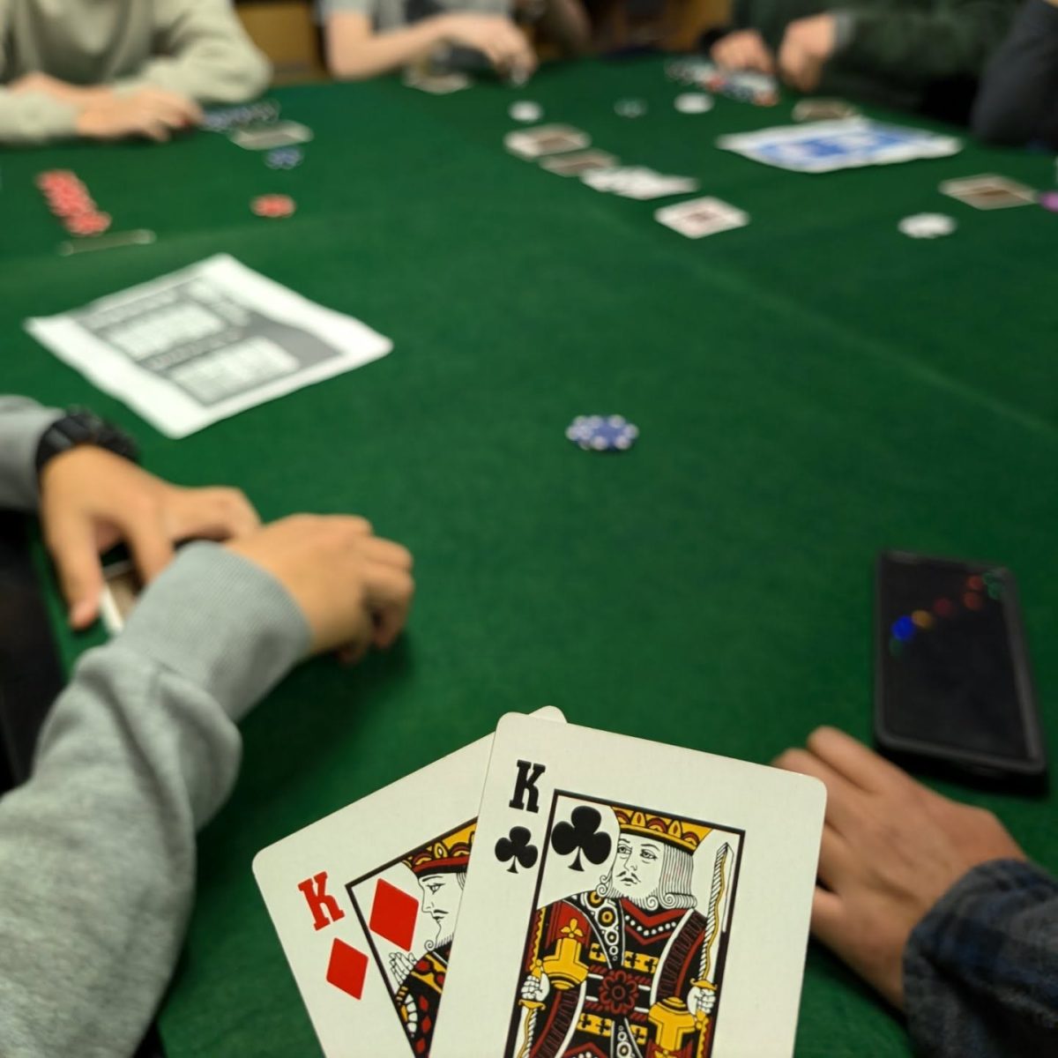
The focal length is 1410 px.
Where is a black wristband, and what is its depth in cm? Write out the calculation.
Location: (83, 435)
Endpoints: (40, 439), (130, 437)
Size in pixels = sqrt((130 - 40)^2 + (439 - 437)^2) = 90 px
Physical size: about 5.2 cm
Depth = focal length * physical size / size in pixels = 1410 * 5.2 / 90 = 81.5 cm
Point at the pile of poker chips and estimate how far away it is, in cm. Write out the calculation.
Location: (726, 81)
Endpoints: (666, 67), (778, 94)
Size in pixels = sqrt((778 - 666)^2 + (94 - 67)^2) = 115 px
Physical size: about 13.2 cm
Depth = focal length * physical size / size in pixels = 1410 * 13.2 / 115 = 161.8 cm
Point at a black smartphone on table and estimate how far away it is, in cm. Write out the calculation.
Location: (954, 672)
Endpoints: (910, 554), (993, 784)
Size in pixels = sqrt((993 - 910)^2 + (784 - 554)^2) = 245 px
Physical size: about 12.6 cm
Depth = focal length * physical size / size in pixels = 1410 * 12.6 / 245 = 72.5 cm
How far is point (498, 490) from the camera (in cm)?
84.8
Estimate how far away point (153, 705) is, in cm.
65.3
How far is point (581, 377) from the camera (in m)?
0.95
